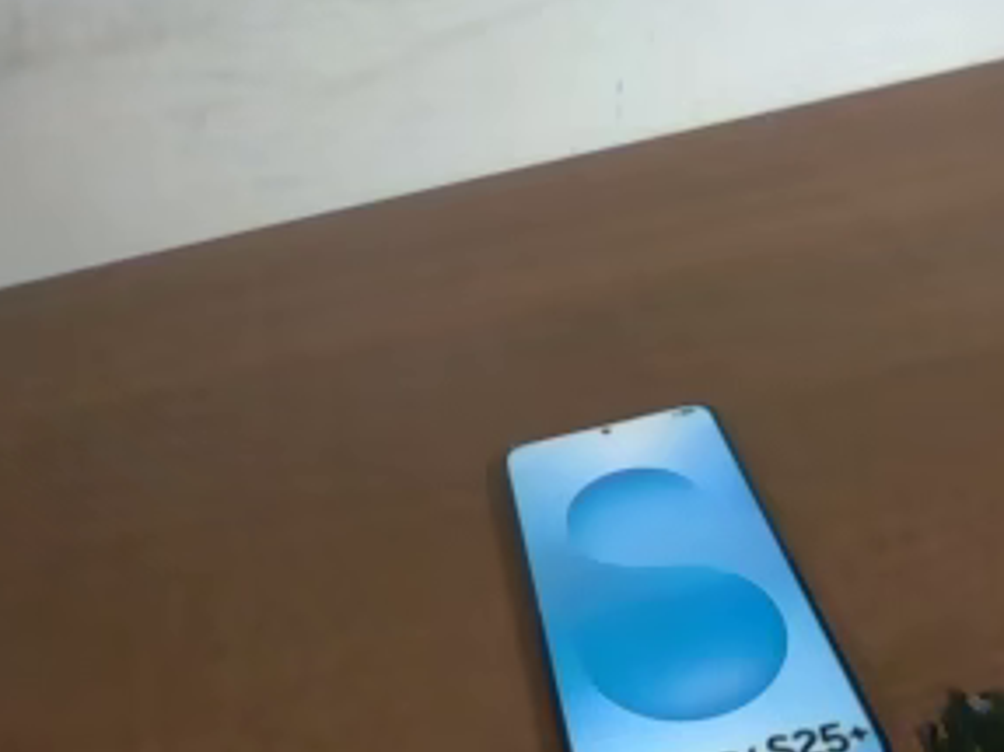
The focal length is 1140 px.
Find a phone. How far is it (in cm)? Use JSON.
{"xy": [722, 732], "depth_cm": 27.9}
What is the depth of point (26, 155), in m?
0.60
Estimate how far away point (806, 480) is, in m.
0.35
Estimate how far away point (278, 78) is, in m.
0.59
